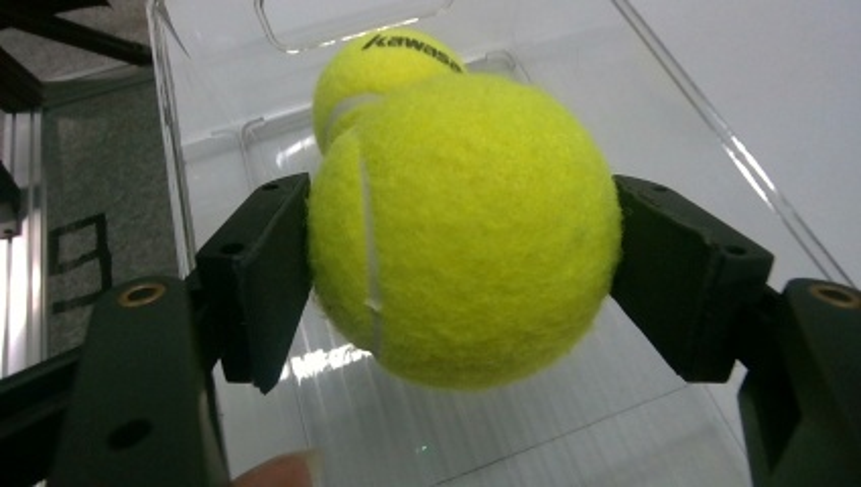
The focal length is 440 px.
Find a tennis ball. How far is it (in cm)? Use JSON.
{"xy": [464, 220], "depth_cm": 7.9}
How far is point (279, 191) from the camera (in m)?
0.097
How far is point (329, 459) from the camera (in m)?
0.155
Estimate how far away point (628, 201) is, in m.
0.097
